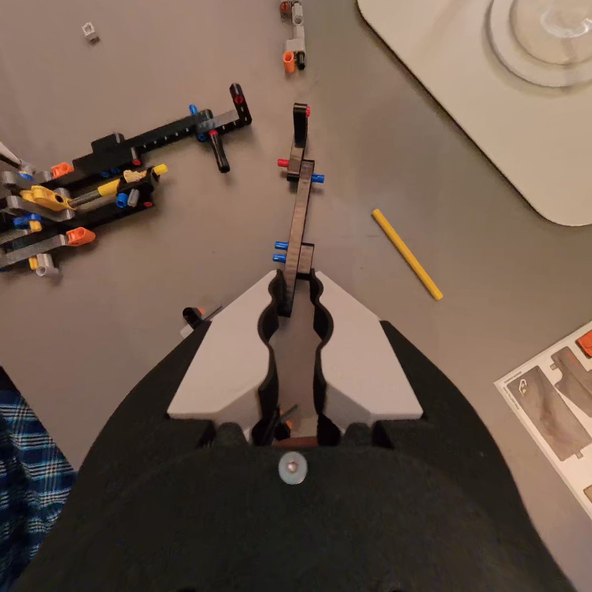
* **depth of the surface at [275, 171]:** 6.7 in
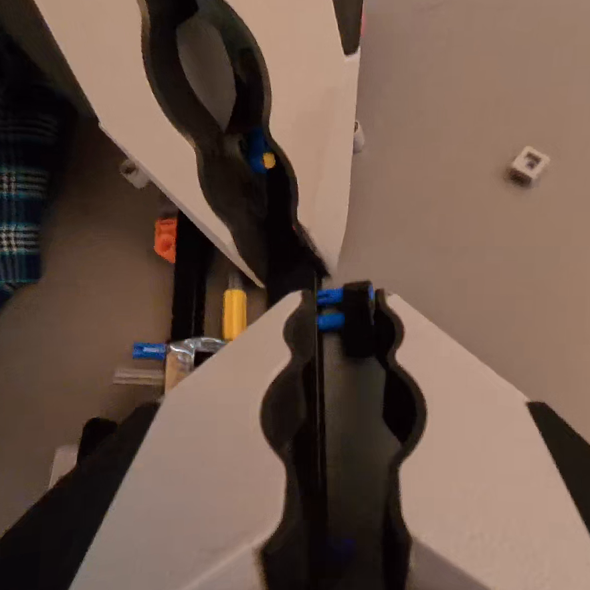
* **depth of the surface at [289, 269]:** 6.8 in
